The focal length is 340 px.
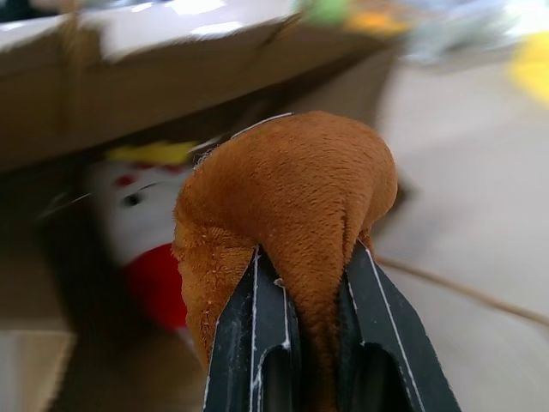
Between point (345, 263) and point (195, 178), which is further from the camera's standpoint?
point (195, 178)

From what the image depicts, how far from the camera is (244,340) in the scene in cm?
6.0

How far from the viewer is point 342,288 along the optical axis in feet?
0.217

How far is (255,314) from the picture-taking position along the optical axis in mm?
62

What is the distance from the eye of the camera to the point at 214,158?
10.0cm

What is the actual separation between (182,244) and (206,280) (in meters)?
0.018

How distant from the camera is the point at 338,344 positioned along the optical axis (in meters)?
0.063

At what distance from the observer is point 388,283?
0.067 metres

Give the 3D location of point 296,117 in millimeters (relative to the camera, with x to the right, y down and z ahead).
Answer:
(7, -24, 92)

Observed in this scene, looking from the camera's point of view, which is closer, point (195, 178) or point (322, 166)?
point (322, 166)

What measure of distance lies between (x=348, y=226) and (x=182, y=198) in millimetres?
65

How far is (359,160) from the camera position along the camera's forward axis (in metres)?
0.082

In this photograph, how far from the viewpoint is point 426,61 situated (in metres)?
0.393

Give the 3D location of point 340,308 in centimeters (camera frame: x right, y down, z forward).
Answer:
(1.3, 1.9, 6.4)

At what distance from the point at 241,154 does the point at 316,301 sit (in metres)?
0.042

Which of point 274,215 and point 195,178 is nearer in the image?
point 274,215

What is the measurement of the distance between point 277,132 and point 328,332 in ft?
0.161
